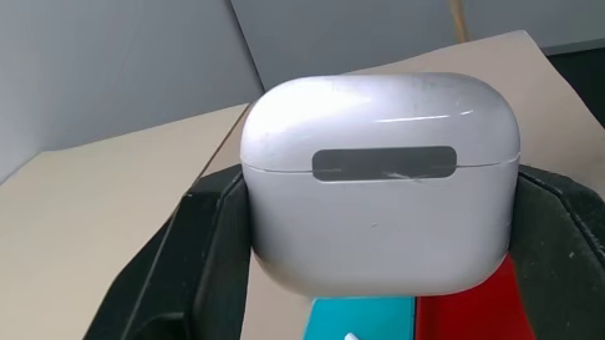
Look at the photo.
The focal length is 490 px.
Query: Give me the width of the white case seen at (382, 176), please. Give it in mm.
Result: The width of the white case seen at (382, 176) is 47 millimetres.
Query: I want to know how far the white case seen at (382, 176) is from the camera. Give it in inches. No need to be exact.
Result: The camera sees the white case seen at (382, 176) at a depth of 3 inches.
